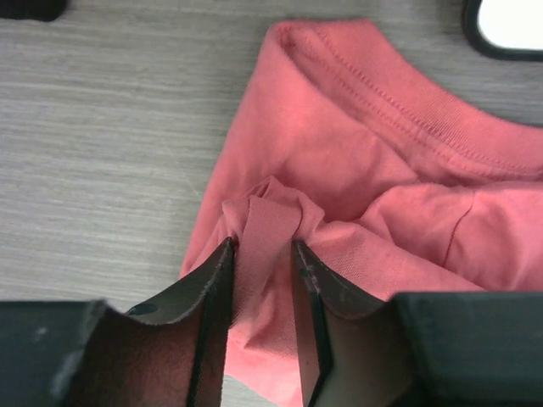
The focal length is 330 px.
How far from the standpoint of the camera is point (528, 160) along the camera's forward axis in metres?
0.163

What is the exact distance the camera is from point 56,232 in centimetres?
22.4

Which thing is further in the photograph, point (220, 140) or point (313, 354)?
point (220, 140)

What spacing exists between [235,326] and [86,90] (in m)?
0.153

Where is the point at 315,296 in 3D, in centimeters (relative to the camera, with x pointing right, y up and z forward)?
(1.1, -2.3, 8.3)

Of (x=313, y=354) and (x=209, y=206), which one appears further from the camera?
(x=209, y=206)

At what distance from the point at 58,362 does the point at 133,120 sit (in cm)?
18.1

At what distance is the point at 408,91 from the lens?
16.2 cm

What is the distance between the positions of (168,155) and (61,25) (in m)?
0.086

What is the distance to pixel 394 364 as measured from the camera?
3.8cm

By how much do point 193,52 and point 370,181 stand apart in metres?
0.113

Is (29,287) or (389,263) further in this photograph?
(29,287)

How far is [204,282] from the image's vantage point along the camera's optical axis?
9.4 cm

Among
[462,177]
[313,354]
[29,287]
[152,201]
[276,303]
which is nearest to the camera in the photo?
[313,354]

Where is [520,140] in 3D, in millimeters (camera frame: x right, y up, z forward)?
(122, 32, 162)

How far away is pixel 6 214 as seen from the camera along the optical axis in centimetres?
22.3

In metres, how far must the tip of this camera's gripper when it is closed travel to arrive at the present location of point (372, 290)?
0.053

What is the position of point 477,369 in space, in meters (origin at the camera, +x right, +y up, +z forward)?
(0.019, -0.015, 0.030)

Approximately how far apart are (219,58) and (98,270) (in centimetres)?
16.4

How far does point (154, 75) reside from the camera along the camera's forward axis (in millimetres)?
179

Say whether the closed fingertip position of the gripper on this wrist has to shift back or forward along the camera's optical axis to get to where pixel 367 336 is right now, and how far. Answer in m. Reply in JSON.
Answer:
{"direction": "back", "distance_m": 0.104}

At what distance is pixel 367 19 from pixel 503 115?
8.4 centimetres

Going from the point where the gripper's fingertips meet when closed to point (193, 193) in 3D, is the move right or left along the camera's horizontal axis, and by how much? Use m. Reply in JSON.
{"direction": "left", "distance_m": 0.045}

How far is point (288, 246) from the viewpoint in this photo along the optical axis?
145mm

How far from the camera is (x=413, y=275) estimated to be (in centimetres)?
15.6

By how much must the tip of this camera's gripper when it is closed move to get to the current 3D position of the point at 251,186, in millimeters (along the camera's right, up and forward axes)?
(-7, 28, 23)

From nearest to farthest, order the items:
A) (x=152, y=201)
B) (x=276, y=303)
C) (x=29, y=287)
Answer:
(x=276, y=303) < (x=152, y=201) < (x=29, y=287)
